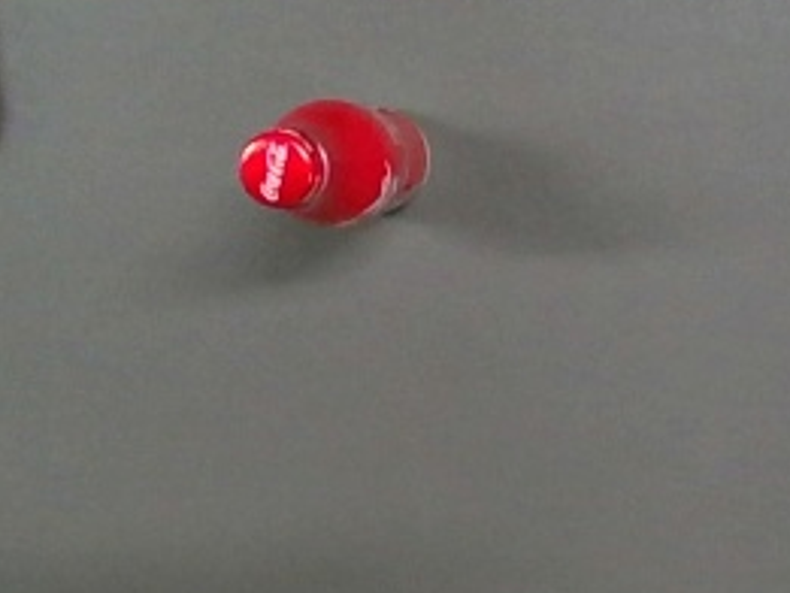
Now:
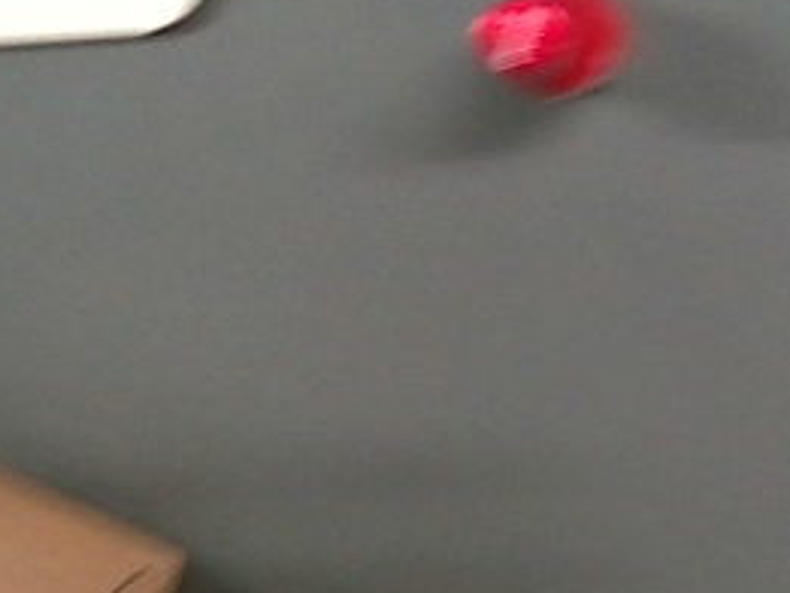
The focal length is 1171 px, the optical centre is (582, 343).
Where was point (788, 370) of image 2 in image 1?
[608, 484]
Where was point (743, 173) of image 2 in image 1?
[547, 288]
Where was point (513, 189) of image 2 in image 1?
[312, 316]
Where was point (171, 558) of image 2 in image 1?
out of view
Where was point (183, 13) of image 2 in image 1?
out of view
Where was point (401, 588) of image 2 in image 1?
out of view
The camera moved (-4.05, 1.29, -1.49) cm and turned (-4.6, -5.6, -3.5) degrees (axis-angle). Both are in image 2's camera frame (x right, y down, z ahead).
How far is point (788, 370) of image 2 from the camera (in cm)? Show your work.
In image 1: (608, 484)
Lens distortion: small
Corrected for the turn = (608, 484) rotated by (4.6, 5.6, 3.5) degrees = (717, 395)
Parallax in x = 717 - 788 = -71 px
Pixels from centre = 717 - 582 = 135 px
Depth = (focal length * move right - pixels from centre * move ahead) / parallax = (1171 * (-4.05) - 135 * (-1.49)) / (-71) = (-4742.55 - (-201.15)) / (-71) = -4541.4 / (-71) = 64.0 cm
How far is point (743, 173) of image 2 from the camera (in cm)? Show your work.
In image 1: (547, 288)
Lens distortion: small
Corrected for the turn = (547, 288) rotated by (4.6, 5.6, 3.5) degrees = (668, 194)
Parallax in x = 668 - 743 = -75 px
Pixels from centre = 668 - 582 = 86 px
Depth = (focal length * move right - pixels from centre * move ahead) / parallax = (1171 * (-4.05) - 86 * (-1.49)) / (-75) = (-4742.55 - (-128.14)) / (-75) = -4614.41 / (-75) = 61.5 cm
